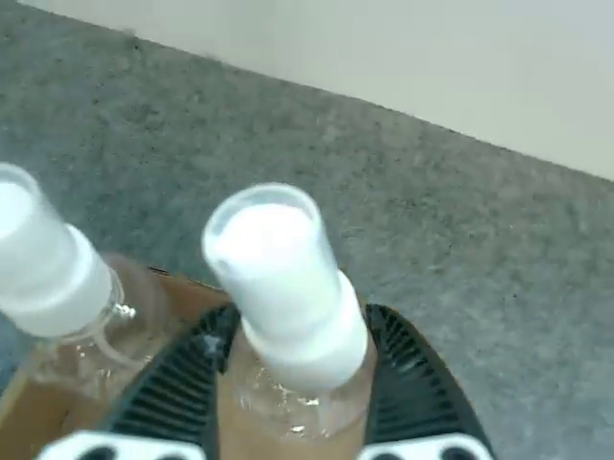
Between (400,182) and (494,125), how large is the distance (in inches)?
3.00

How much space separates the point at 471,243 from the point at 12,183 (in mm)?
222

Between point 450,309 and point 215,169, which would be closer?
point 450,309

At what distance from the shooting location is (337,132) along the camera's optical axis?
278 mm

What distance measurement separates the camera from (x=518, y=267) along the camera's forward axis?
0.793 feet

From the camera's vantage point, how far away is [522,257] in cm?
24.5

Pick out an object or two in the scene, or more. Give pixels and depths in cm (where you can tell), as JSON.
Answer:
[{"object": "standing bottle", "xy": [48, 264], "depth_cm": 8.3}, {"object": "held bottle", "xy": [288, 278]}]

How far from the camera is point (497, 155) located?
28.1 cm

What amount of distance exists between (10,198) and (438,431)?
0.086 meters

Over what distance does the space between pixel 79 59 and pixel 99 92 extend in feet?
0.114

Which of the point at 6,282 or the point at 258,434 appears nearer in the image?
the point at 6,282

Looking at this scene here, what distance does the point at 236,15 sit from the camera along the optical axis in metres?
0.272

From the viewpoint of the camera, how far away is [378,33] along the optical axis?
0.836ft

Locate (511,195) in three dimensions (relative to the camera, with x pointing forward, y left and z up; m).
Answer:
(0.267, -0.119, 0.022)

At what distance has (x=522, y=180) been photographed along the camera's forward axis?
0.896 ft

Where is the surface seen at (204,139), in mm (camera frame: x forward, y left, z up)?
(265, 69, 56)

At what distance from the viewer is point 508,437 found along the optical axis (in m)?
0.197

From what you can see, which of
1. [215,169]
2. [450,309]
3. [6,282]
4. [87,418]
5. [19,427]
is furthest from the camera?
[215,169]
